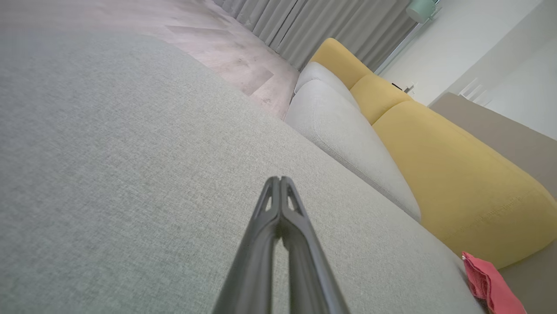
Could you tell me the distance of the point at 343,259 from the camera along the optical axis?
0.236 meters

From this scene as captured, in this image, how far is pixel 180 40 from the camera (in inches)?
53.22

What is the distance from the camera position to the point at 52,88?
171 mm

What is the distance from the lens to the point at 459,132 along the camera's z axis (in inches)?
37.66

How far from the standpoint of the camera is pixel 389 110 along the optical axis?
5.062ft

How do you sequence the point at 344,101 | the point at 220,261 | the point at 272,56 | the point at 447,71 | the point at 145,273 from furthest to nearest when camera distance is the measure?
the point at 272,56 > the point at 447,71 > the point at 344,101 > the point at 220,261 > the point at 145,273

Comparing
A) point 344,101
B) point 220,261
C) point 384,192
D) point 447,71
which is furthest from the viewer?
point 447,71

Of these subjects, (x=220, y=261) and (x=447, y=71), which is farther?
(x=447, y=71)

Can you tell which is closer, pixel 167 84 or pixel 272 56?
pixel 167 84

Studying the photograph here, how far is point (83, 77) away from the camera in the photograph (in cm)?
19.9

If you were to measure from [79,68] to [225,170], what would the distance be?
18.0 cm

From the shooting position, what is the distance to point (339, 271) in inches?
8.69

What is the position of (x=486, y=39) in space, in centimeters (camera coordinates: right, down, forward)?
(158.7, -96.2, 152.0)

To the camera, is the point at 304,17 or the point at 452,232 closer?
the point at 452,232

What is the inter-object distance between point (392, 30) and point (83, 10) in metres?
3.472

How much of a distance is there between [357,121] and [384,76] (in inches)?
89.99

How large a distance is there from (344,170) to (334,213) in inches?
7.25

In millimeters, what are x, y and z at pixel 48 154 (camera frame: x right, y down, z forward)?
(-156, -8, 136)

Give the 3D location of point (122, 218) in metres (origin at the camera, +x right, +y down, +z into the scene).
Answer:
(-0.104, 0.035, 0.139)

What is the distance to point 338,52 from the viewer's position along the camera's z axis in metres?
2.482

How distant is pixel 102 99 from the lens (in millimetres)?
193

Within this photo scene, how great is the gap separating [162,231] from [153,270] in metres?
0.026

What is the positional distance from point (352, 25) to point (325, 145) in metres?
3.204
